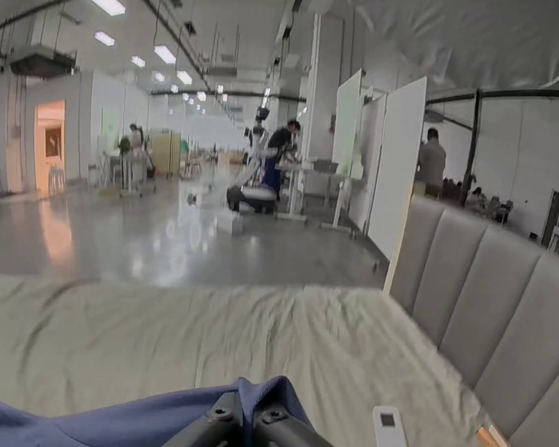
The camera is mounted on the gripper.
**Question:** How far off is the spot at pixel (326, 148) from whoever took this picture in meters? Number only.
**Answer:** 5.51

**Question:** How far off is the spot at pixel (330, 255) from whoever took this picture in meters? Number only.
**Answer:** 2.73

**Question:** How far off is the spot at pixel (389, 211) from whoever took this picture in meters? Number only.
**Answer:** 2.76

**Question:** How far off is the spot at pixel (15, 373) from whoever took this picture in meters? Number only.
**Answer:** 0.34

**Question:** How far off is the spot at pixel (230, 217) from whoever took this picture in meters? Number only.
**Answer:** 3.09

